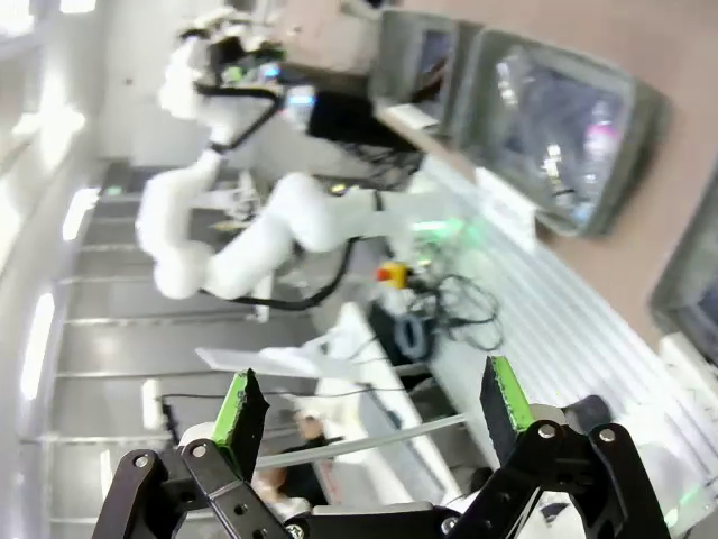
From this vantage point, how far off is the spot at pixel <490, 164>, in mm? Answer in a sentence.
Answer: The camera is separated from the spot at pixel <490, 164> by 631 mm.
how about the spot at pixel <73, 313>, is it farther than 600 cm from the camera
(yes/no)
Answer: no
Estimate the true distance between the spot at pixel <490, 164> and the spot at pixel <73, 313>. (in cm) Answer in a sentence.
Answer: The straight-line distance between the spot at pixel <490, 164> and the spot at pixel <73, 313> is 389.2 cm.
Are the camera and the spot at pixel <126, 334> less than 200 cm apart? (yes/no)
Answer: no
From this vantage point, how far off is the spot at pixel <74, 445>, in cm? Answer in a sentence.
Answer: Seen from the camera, the spot at pixel <74, 445> lies at a depth of 247.7 cm.
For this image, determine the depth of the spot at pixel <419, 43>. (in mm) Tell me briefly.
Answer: The spot at pixel <419, 43> sits 811 mm from the camera.
